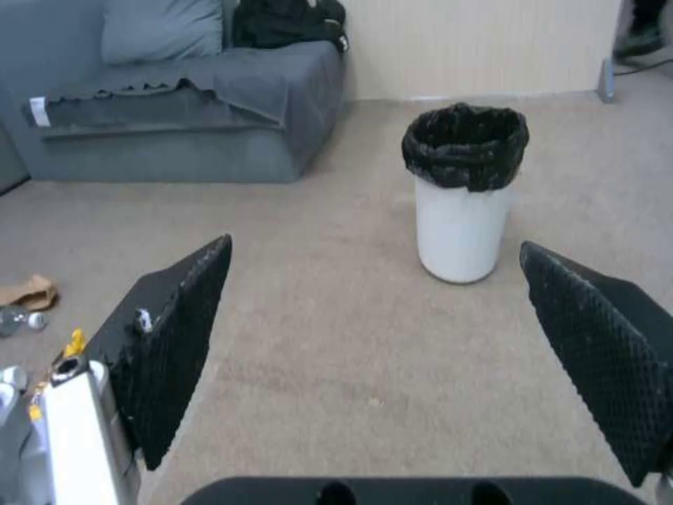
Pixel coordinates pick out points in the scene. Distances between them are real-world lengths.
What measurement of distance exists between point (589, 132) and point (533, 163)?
31.1 centimetres

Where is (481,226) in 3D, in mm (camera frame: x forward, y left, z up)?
(748, -316, 49)

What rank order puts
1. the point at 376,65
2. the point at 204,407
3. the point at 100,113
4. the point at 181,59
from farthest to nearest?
the point at 376,65
the point at 181,59
the point at 100,113
the point at 204,407

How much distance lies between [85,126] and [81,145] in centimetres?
12.1

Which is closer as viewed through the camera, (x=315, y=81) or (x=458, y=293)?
(x=458, y=293)

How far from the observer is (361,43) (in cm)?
175.6

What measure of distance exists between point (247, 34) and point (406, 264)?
4.083ft

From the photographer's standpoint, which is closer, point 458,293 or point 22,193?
point 458,293

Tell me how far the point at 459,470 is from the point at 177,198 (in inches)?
47.74

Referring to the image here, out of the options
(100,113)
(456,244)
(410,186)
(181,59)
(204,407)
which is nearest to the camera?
(204,407)

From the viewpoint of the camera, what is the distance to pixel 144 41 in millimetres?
1597

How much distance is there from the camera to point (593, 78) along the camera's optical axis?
1567mm

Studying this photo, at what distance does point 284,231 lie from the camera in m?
1.072

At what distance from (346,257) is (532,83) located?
1304mm

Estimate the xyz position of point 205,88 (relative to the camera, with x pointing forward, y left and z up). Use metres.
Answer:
(1.197, 0.462, 0.443)

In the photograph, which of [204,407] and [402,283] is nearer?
[204,407]

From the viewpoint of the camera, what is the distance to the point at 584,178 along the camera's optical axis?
1068mm

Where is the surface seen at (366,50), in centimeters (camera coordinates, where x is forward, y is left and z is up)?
(176.2, -15.4, 79.6)

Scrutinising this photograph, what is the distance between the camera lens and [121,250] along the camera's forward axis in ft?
3.641

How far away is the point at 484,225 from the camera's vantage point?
748 millimetres

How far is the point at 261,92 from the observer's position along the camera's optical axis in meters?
1.160

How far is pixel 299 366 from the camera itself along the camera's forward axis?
2.307ft

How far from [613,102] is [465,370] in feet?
4.493
